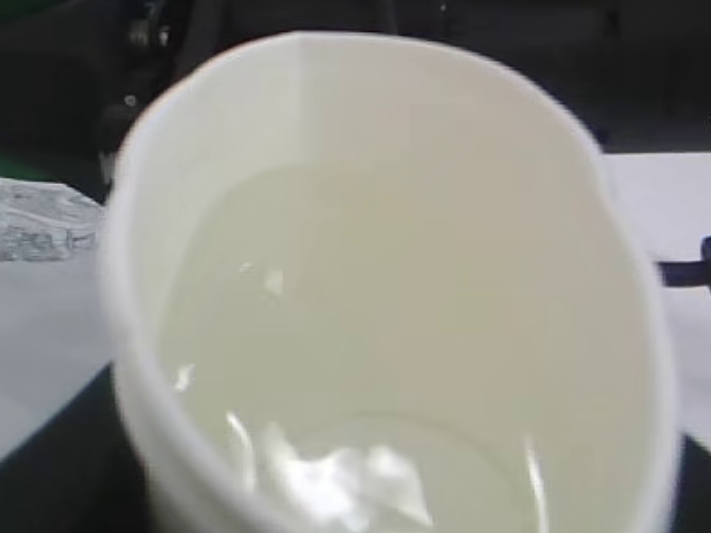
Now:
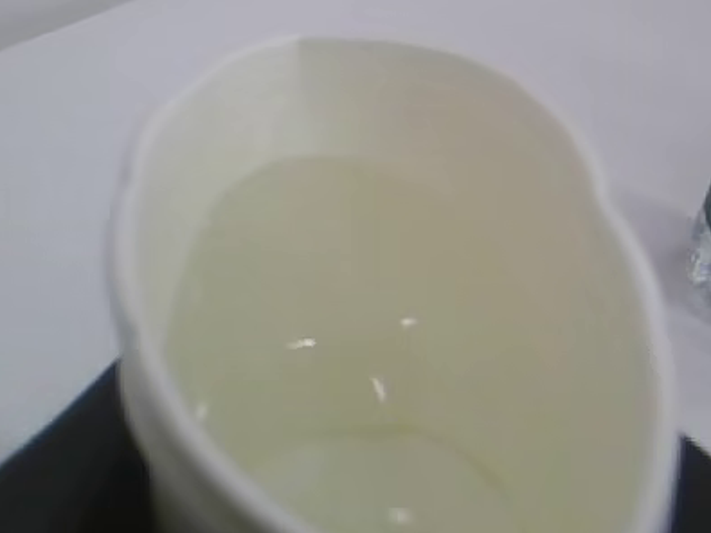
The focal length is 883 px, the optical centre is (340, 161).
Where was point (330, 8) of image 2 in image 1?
out of view
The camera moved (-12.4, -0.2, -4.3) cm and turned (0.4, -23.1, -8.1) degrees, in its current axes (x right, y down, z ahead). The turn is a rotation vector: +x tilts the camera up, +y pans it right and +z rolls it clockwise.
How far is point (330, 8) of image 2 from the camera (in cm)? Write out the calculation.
In image 1: out of view, so can't triangulate
Estimated depth ≈ 47.8 cm
